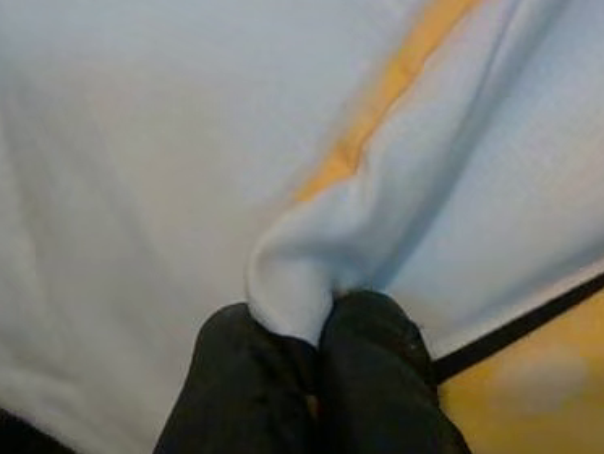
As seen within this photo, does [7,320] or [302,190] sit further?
[7,320]

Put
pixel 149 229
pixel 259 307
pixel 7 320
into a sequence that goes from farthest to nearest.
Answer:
pixel 7 320 > pixel 149 229 > pixel 259 307

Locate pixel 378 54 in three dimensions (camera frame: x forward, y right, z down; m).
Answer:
(0.100, 0.011, -0.025)

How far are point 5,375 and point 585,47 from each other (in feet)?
0.485

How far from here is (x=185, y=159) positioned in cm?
10.9

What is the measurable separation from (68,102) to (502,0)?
2.88 inches

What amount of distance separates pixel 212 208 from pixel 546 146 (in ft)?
0.165

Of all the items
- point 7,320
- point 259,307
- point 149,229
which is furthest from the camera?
point 7,320

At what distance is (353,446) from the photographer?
67 millimetres

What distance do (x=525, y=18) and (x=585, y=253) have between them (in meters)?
0.032

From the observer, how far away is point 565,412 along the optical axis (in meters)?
0.093

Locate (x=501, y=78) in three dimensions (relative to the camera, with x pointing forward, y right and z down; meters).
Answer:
(0.090, 0.026, -0.019)

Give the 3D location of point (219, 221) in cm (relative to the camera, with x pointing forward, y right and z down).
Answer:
(10.7, -1.4, -0.1)

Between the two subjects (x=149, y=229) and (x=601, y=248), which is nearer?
(x=601, y=248)

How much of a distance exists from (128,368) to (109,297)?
0.58 inches

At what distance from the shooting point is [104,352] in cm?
12.8

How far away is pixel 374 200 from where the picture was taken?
9.0 centimetres

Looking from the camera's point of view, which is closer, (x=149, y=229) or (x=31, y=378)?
(x=149, y=229)

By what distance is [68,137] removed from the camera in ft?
0.389

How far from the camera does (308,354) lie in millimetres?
83

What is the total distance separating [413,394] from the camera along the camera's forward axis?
0.074 meters

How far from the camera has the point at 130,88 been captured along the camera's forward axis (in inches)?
4.37
